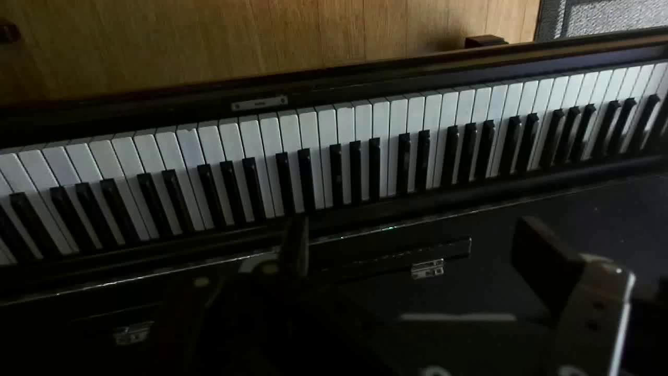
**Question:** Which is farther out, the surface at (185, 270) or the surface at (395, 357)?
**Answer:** The surface at (185, 270).

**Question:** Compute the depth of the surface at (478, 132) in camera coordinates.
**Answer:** ~0.539 metres.

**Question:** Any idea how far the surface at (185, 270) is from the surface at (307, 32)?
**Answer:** ~0.864 metres.

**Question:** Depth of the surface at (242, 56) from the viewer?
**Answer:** ~1.126 metres.

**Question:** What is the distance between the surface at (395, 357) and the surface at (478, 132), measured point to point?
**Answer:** ~0.515 metres.

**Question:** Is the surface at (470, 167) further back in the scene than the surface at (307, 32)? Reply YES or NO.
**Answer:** NO.

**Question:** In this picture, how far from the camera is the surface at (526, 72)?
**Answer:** ~0.521 metres.

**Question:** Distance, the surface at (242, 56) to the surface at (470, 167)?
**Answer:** ~0.819 metres.

